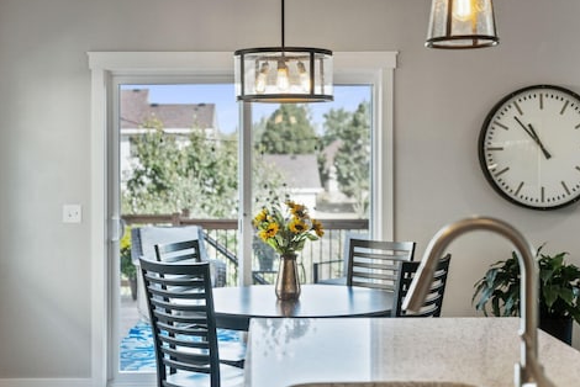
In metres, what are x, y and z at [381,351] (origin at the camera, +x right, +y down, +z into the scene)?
(0.24, 0.41, 2.17)

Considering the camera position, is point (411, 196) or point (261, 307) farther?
point (411, 196)

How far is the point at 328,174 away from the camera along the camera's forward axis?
207 inches

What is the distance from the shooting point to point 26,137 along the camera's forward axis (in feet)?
16.7

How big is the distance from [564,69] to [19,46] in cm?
336

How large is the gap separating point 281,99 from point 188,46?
162 cm

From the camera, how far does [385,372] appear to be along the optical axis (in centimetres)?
194

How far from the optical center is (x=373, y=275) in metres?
4.78

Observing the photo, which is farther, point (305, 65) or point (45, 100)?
point (45, 100)

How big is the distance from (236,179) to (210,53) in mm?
804

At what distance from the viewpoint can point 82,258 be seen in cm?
511

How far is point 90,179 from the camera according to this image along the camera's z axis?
510cm

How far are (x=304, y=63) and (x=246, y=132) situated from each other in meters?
1.66

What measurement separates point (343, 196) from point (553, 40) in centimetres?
160

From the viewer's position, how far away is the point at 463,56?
16.9 ft

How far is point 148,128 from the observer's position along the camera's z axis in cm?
524

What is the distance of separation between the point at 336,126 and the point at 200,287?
6.82 ft

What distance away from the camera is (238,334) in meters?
5.25

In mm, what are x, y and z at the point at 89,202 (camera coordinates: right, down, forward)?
(-1237, 57, 5102)

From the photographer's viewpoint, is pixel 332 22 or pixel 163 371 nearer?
pixel 163 371

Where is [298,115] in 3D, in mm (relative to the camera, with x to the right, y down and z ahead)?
(50, -492, 5245)
